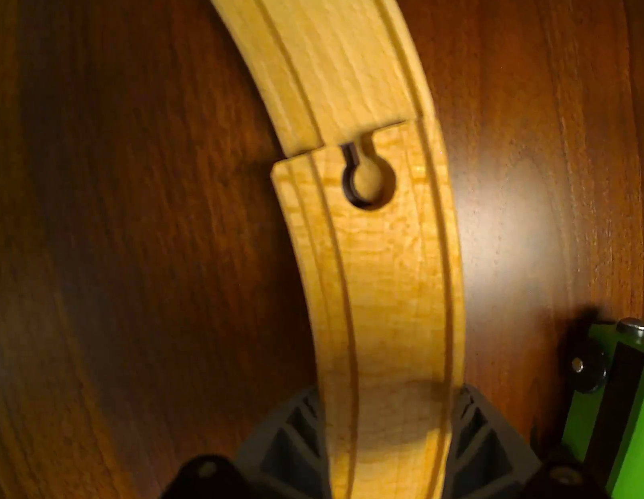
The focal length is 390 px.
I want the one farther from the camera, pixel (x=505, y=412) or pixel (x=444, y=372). I think pixel (x=505, y=412).
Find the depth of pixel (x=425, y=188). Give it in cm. Around 9.7 centimetres.
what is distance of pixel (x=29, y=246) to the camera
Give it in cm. 10.8 centimetres.
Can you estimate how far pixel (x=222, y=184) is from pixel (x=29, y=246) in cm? It comes to 5.8 centimetres.
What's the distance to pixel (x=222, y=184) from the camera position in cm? Close to 11.0 centimetres.
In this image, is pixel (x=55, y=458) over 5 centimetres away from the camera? yes
